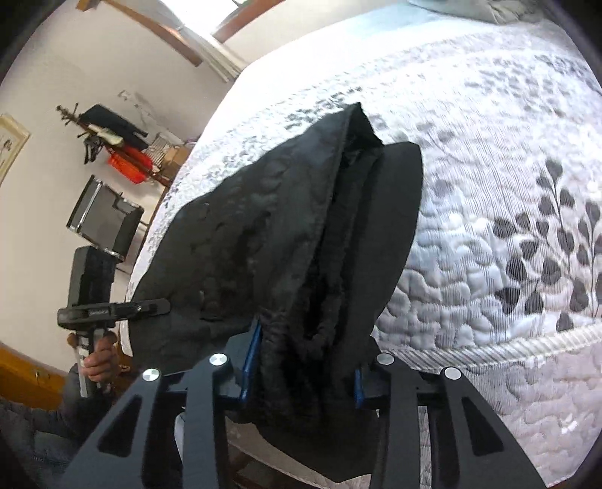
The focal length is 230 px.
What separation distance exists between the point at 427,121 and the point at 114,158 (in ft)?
5.733

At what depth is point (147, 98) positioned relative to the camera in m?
1.219

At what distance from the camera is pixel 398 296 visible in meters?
0.167

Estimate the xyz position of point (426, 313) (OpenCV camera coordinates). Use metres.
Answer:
(0.092, 0.041, 0.150)

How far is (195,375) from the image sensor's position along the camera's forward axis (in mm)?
67

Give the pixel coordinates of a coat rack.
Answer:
(82, 123)

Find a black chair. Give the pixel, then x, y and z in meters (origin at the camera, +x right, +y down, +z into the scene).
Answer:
[105,222], at (-1.256, -0.226, 1.114)

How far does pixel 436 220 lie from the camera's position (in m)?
0.166

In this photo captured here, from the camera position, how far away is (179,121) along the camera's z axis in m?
1.544

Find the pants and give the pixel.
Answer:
[294,225]

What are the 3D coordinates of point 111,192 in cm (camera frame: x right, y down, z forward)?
(-119.3, -41.1, 108.8)

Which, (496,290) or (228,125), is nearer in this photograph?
(496,290)

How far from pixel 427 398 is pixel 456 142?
227 millimetres

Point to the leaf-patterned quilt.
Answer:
(507,187)

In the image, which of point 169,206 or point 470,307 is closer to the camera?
point 470,307

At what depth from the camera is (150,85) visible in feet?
3.694

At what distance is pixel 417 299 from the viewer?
15.7cm

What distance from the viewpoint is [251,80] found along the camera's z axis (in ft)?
2.605

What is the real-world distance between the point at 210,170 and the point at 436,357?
581 mm

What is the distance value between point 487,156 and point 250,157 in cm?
39.4

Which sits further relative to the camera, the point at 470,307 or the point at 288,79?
the point at 288,79
